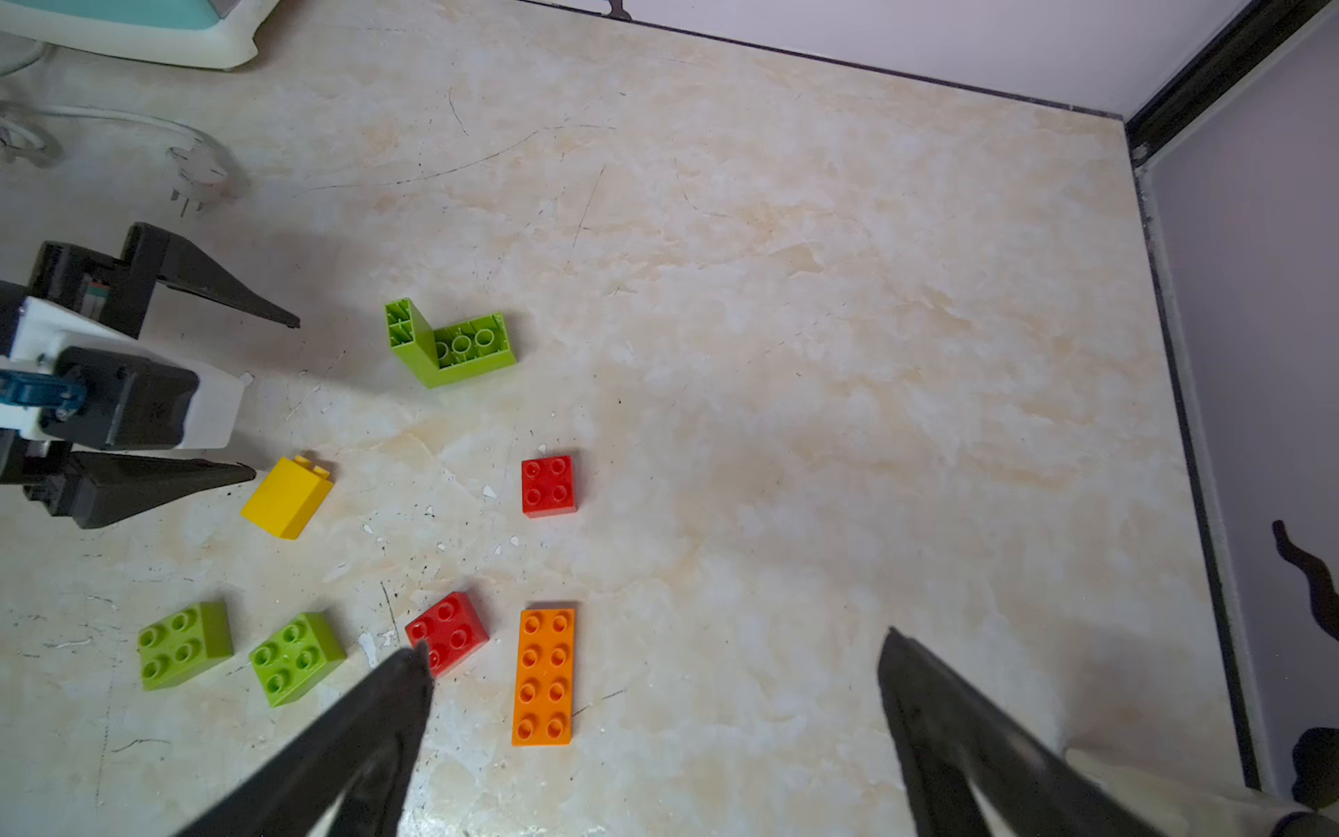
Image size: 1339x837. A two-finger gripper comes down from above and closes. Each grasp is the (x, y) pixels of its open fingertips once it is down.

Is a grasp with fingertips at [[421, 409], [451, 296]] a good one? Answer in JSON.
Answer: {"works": true}

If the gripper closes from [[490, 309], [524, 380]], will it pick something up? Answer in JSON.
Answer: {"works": true}

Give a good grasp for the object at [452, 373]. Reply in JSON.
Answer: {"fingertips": [[439, 300], [453, 386]]}

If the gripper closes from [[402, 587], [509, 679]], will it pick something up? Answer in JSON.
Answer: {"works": true}

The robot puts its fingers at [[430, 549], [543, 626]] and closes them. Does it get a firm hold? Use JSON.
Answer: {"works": false, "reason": "slips"}

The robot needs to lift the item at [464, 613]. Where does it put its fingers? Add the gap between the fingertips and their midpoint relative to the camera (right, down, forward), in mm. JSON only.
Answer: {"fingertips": [[452, 691], [456, 574]], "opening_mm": 59, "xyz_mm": [-118, 126, 277]}

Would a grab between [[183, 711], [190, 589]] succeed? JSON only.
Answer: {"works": true}

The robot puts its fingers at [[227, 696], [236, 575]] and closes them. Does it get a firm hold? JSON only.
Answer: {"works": false, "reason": "slips"}

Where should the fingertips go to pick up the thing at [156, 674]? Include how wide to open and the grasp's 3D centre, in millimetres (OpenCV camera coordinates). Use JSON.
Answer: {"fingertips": [[176, 596], [211, 696]], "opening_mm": 61, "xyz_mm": [-267, 132, 271]}

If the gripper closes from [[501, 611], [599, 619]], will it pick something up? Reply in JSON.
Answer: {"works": true}

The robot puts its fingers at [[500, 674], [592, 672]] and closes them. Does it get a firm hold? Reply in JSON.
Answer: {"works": true}

